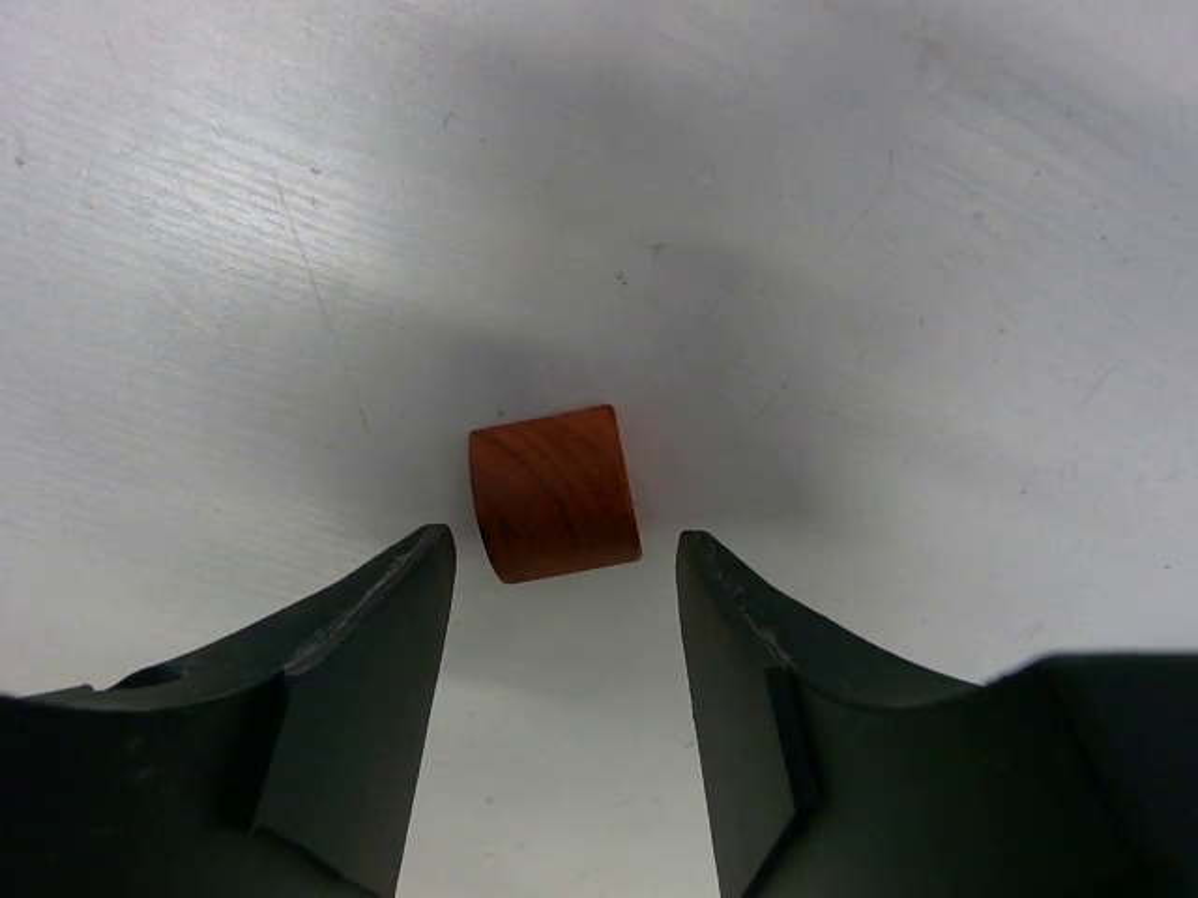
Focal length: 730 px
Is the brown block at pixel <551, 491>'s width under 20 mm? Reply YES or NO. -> NO.
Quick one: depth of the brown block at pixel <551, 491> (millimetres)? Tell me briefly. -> Looking through the camera, the brown block at pixel <551, 491> is about 142 mm away.
